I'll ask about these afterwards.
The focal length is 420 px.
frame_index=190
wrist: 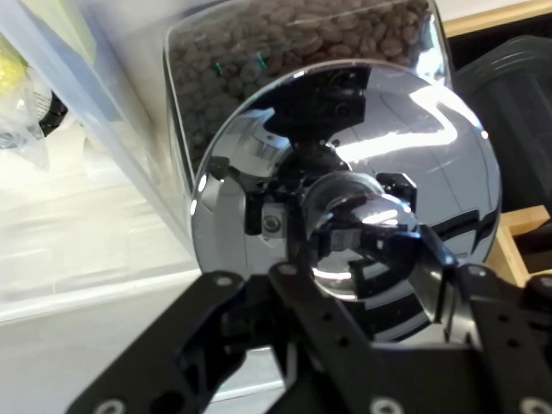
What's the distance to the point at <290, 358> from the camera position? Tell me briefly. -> The depth is 10.6 centimeters.
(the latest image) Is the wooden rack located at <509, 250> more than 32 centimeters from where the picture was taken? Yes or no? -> No
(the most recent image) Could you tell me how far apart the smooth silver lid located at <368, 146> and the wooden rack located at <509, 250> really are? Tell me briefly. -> Approximately 12.0 centimeters.
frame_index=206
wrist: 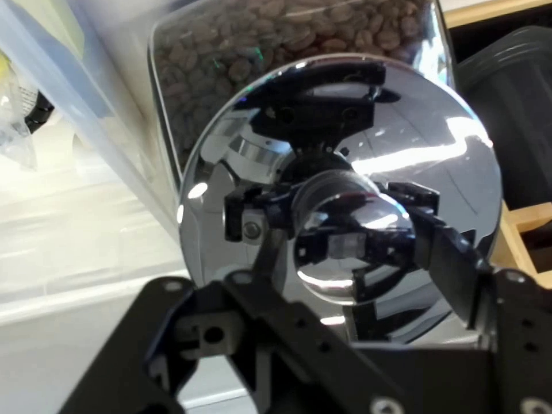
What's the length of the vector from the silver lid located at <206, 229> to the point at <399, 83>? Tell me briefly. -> 9.2 centimeters
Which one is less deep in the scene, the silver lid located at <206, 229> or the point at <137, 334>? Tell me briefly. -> It looks like the point at <137, 334> is nearer.
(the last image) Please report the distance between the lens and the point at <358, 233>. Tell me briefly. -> The point at <358, 233> sits about 13.9 centimeters away.
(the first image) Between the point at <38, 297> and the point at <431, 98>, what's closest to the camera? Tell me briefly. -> The point at <431, 98> is in front.
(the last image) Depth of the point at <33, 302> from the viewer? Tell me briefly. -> The point at <33, 302> sits about 36.2 centimeters away.
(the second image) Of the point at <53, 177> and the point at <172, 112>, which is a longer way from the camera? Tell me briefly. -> My answer is the point at <53, 177>.
